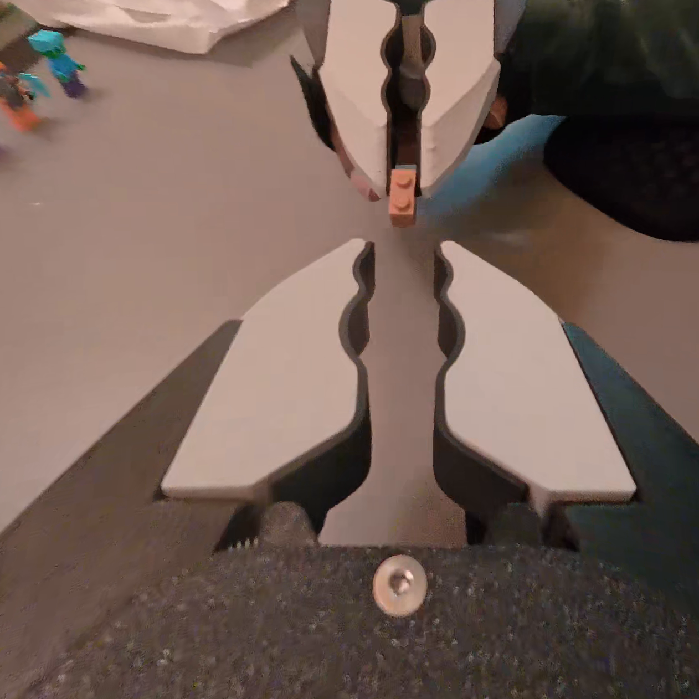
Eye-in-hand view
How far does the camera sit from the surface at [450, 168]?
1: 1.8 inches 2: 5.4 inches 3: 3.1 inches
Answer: 2
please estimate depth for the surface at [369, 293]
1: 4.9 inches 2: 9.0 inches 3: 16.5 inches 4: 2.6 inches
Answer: 1
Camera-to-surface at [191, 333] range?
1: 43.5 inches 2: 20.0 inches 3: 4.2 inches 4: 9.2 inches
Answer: 4
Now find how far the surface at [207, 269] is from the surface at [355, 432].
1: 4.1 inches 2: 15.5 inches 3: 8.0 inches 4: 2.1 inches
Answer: 3
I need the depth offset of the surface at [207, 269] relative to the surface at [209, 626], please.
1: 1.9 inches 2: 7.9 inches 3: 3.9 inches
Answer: 2
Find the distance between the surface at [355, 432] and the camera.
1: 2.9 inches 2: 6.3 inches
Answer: 1
